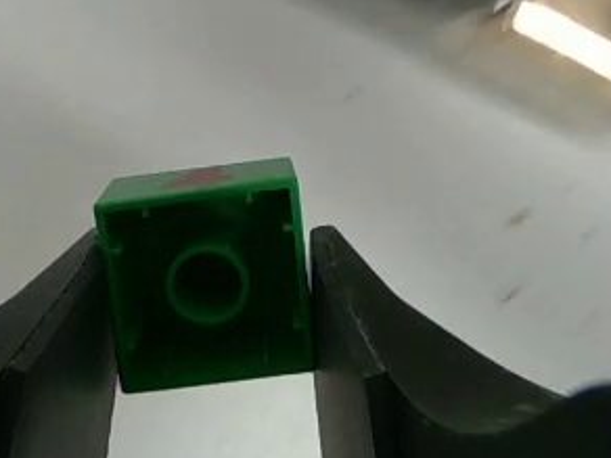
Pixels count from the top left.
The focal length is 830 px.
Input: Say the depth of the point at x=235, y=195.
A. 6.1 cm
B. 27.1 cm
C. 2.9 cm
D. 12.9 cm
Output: D
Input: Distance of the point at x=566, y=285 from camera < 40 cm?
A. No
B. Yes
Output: B
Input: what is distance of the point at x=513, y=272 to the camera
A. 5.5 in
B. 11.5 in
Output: B
